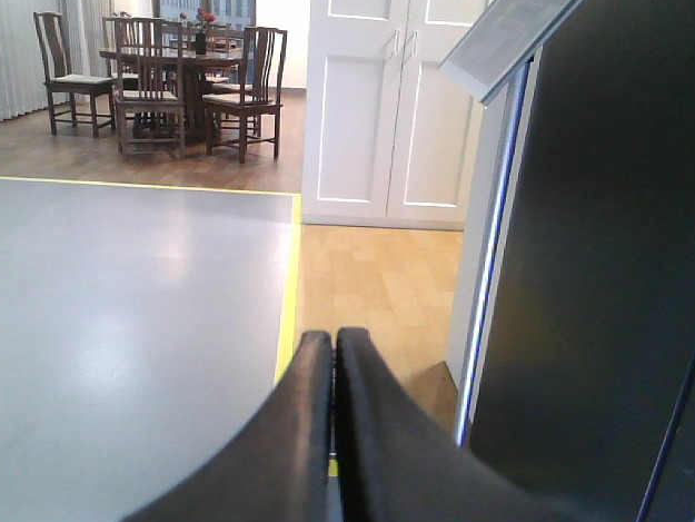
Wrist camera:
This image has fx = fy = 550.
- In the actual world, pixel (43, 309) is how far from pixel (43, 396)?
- Approx. 56 cm
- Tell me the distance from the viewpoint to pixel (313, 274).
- Approx. 251 cm
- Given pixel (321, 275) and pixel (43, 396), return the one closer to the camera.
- Pixel (43, 396)
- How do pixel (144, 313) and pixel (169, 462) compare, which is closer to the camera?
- Pixel (169, 462)
